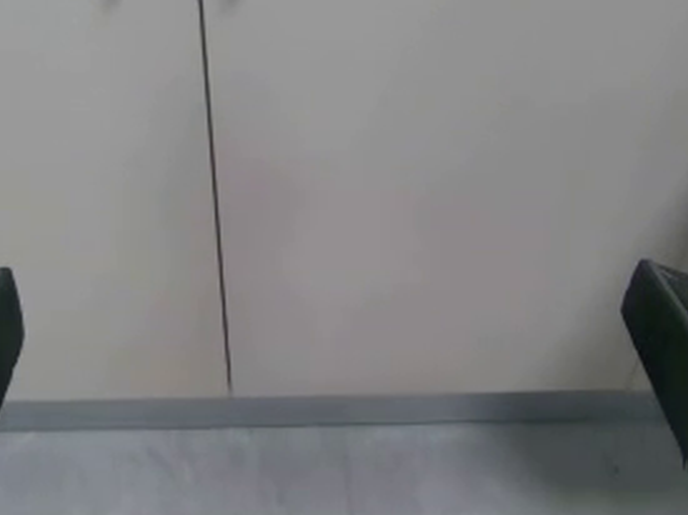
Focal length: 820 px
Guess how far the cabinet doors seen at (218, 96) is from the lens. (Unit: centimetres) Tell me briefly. Roughly 61.8 cm.
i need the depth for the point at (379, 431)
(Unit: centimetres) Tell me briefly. 96.1 cm.
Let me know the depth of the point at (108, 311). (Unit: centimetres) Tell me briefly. Its depth is about 74.9 cm.
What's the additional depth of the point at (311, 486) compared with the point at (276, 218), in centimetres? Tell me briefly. The gap is 20.2 cm.
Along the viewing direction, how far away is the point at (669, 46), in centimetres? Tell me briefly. About 63.4 cm from the camera.
